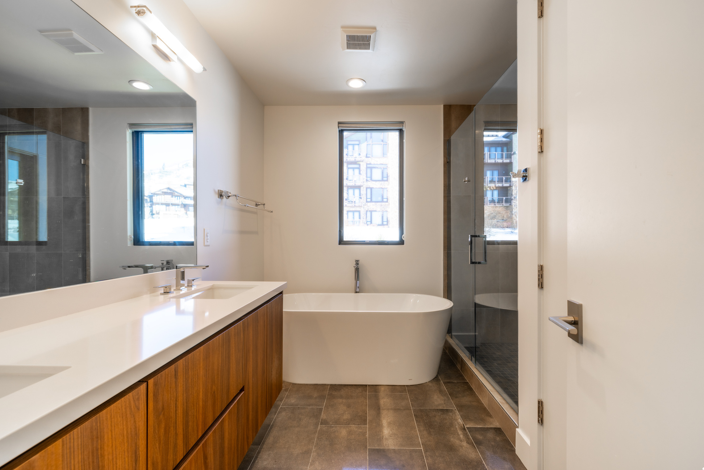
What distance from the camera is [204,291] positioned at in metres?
1.71

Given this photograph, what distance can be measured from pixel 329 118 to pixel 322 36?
1.17 m

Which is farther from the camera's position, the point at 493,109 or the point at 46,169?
the point at 493,109

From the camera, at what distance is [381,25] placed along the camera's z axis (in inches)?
80.3

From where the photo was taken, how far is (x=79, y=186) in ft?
3.75

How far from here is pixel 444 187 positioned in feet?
10.7

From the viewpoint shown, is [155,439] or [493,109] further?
[493,109]

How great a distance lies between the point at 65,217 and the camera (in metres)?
1.09

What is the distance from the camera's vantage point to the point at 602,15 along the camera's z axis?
2.43 feet

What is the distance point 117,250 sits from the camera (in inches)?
53.1

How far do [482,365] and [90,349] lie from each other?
229cm

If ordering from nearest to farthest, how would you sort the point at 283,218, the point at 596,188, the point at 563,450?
the point at 596,188 → the point at 563,450 → the point at 283,218

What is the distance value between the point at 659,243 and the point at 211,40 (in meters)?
2.65

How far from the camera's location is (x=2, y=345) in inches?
32.3

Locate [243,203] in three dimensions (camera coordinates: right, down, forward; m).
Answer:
(-0.98, -0.28, 2.76)

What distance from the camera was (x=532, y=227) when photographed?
1406 mm

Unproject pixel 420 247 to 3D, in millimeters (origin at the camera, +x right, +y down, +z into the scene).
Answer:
(758, 135, 3268)

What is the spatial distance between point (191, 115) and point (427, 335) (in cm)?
226

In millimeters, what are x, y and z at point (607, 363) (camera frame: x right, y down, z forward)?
(607, 305, 697)

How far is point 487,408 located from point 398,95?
282 cm

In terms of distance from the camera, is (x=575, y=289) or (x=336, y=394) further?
(x=336, y=394)

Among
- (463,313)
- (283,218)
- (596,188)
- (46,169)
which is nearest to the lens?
(596,188)

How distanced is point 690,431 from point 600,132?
64 centimetres
